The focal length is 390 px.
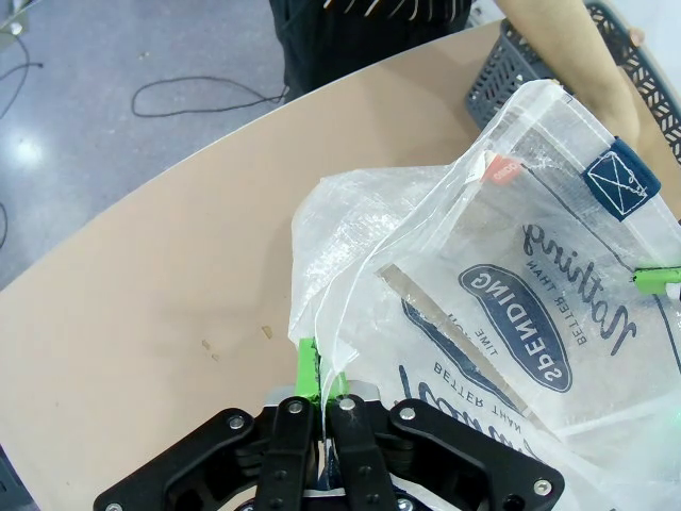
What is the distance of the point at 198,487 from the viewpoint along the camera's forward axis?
8.2cm

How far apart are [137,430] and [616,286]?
438 mm

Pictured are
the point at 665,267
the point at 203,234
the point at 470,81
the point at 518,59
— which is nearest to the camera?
the point at 665,267

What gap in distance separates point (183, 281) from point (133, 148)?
118.5 cm

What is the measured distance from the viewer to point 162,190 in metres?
0.358

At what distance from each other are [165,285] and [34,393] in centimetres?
20.9

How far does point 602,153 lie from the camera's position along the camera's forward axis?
0.537 ft

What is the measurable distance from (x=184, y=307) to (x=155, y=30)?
5.250ft

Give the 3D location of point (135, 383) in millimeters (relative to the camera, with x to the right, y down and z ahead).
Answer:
(-200, 120, 328)

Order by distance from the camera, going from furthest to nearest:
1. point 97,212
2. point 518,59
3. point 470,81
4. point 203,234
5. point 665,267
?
point 97,212
point 470,81
point 203,234
point 518,59
point 665,267

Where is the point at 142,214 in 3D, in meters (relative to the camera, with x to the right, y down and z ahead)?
(-0.199, -0.047, 0.352)

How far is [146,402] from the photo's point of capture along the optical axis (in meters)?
0.327

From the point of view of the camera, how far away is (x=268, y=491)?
0.071 metres

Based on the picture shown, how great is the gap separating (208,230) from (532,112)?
0.978 feet

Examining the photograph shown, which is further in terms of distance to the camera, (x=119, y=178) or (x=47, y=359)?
(x=119, y=178)

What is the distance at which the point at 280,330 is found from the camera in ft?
1.154

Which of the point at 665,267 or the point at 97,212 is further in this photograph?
the point at 97,212

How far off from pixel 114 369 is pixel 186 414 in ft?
0.283

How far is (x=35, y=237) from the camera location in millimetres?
1175

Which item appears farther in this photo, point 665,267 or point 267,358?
point 267,358

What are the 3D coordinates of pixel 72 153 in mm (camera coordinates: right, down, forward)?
(-1059, -425, 1232)

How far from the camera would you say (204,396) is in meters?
0.335

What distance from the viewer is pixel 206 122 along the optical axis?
1296 mm
